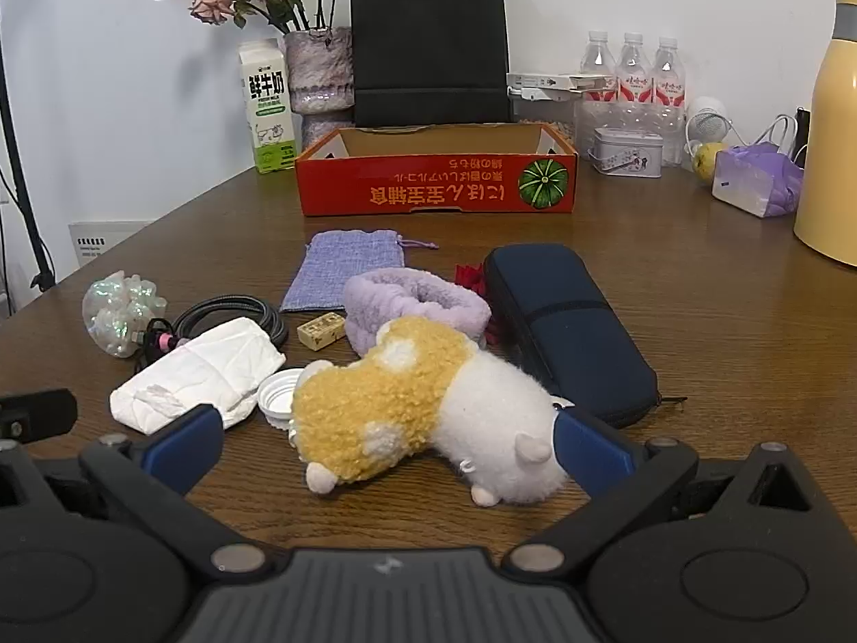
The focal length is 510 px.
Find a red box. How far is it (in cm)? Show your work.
Position in the image: (470, 167)
Endpoints: (296, 171), (575, 167)
Size in the image = √((575 − 296)² + (171 − 167)²) = 279 px
True size ≈ 32.0 cm
Depth = focal length × true size / size in the image = 510 × 32.0 / 279 = 58.5 cm
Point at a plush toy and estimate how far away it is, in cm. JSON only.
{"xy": [424, 387], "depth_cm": 23.1}
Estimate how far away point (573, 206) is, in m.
0.58
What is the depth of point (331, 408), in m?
0.22
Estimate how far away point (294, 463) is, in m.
0.25
